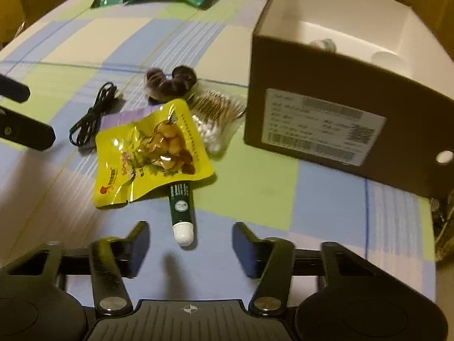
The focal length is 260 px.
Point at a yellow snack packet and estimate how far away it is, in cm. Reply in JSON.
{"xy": [148, 153], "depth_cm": 22.6}
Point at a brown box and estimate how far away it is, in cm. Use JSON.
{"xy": [381, 109], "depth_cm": 15.8}
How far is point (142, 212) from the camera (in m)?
0.217
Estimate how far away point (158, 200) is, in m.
0.223
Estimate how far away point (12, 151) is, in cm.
27.0
